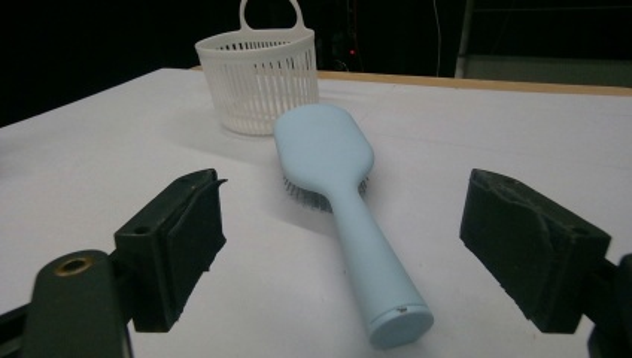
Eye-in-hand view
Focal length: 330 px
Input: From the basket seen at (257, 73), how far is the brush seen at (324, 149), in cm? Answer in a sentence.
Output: distance from the basket seen at (257, 73) to the brush seen at (324, 149) is roughly 12.1 cm
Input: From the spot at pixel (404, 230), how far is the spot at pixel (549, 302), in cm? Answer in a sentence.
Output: distance from the spot at pixel (404, 230) to the spot at pixel (549, 302) is roughly 14.9 cm
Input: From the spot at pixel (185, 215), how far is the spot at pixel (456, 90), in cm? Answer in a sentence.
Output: distance from the spot at pixel (185, 215) to the spot at pixel (456, 90) is roughly 41.4 cm
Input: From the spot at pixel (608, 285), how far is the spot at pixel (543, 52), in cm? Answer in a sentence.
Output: distance from the spot at pixel (608, 285) to the spot at pixel (543, 52) is roughly 168.6 cm
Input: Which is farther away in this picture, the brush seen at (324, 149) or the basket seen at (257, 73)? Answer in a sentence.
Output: Looking at the brush seen at (324, 149) and the basket seen at (257, 73), the one further back is the basket.
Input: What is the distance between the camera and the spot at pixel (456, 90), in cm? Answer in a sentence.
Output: Measured from the camera, the spot at pixel (456, 90) is 41.1 cm away.
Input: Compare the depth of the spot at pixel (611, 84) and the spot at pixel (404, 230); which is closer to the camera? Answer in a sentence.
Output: Of the spot at pixel (611, 84) and the spot at pixel (404, 230), the camera is closer to the spot at pixel (404, 230).
